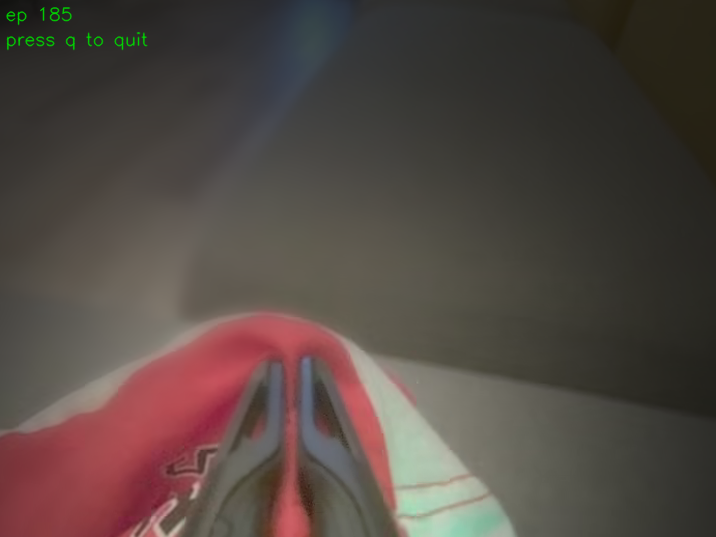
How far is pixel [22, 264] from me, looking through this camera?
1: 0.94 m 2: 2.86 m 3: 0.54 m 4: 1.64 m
1

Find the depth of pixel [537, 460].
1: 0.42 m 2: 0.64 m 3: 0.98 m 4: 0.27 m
4

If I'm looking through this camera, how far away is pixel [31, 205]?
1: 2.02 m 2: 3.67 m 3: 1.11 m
3

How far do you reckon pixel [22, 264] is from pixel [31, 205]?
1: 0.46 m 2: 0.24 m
2

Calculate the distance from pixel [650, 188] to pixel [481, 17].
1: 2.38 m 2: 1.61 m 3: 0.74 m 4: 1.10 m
3

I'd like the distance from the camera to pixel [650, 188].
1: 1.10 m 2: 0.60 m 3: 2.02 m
2

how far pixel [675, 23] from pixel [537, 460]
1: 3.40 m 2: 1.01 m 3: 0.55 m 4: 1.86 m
2

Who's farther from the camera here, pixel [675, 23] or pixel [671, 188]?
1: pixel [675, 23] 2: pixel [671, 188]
1

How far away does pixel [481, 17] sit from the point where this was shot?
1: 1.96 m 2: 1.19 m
2

